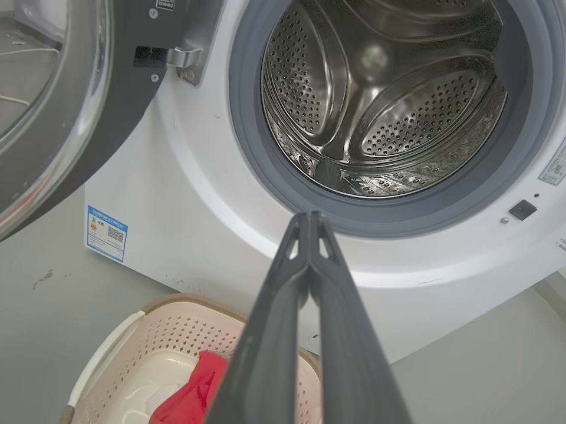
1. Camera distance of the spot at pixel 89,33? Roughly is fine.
15 cm
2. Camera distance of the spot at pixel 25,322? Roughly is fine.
47 cm
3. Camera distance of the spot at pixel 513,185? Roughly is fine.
31 cm
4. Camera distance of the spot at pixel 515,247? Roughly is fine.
34 cm
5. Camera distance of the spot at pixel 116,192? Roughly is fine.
45 cm
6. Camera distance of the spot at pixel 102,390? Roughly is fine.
39 cm
